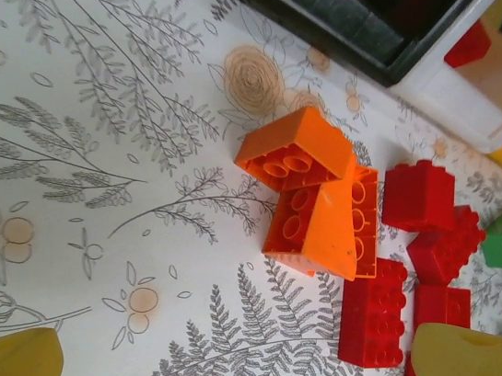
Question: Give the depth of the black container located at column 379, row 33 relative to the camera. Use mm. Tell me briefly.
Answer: It's roughly 193 mm from the lens.

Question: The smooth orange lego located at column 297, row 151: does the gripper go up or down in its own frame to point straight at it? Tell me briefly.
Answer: You'd move up.

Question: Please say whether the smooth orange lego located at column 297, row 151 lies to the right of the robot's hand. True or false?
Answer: True

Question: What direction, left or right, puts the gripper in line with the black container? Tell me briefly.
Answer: Right, judging by the image.

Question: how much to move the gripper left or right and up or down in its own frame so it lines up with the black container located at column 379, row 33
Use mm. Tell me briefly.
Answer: Move 79 mm right and 74 mm up.

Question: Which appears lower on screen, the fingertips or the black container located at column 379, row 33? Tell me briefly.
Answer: In the photo, the fingertips appear lower than the black container located at column 379, row 33.

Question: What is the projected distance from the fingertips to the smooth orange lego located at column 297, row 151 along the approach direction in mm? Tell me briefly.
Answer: Roughly 88 mm.

